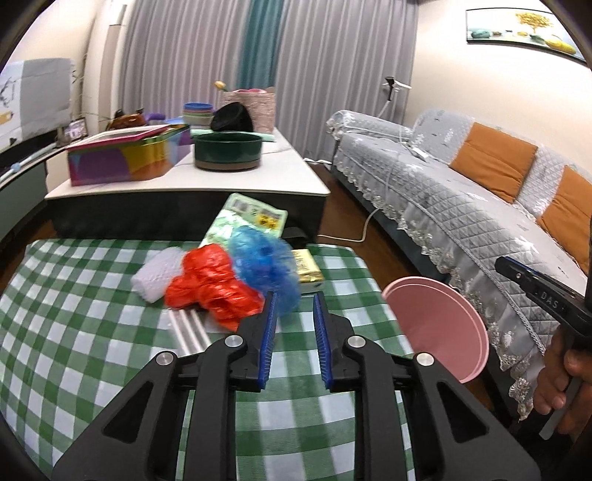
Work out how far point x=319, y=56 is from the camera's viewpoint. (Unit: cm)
roughly 159.1 cm
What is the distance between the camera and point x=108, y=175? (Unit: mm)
roughly 297 mm
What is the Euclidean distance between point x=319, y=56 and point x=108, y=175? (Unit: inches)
roughly 83.6 in
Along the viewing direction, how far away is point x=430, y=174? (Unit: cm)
roughly 76.8 cm
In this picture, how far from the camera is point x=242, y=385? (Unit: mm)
roughly 63 mm
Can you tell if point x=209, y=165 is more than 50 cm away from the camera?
no
